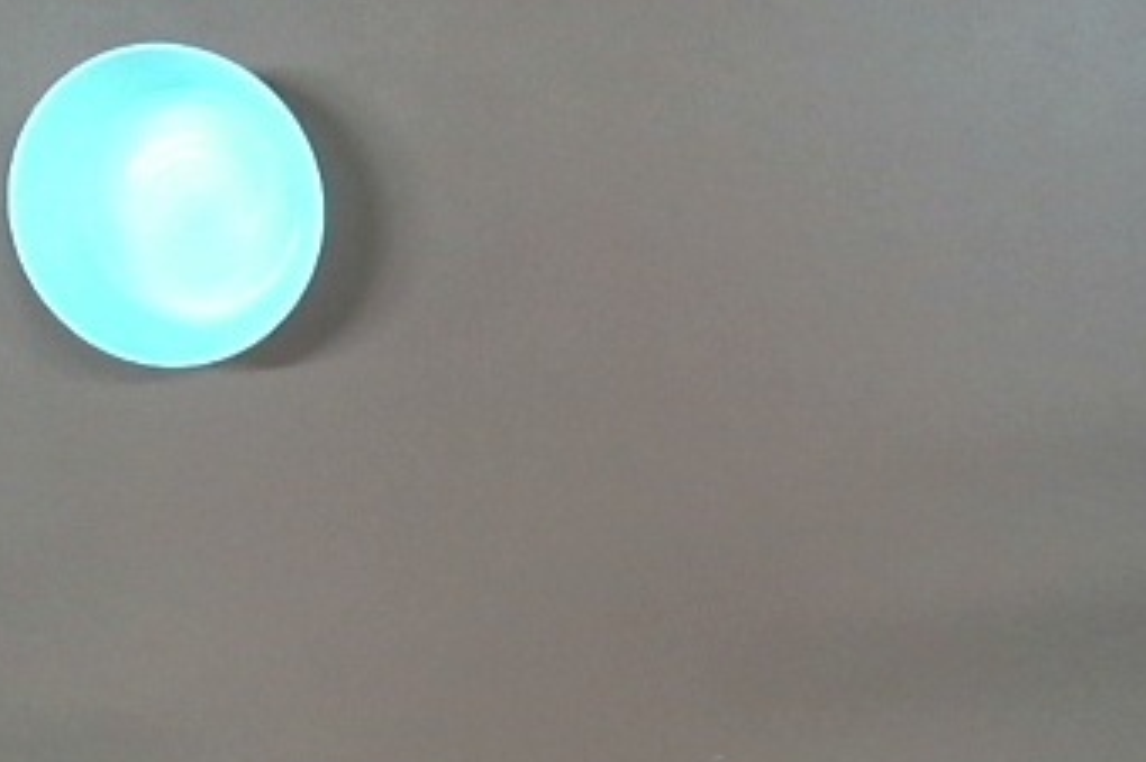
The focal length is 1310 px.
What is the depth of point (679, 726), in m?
0.58
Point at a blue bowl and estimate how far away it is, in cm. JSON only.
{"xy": [170, 207], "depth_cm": 53.1}
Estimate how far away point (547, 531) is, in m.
0.56
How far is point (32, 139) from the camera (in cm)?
49.5
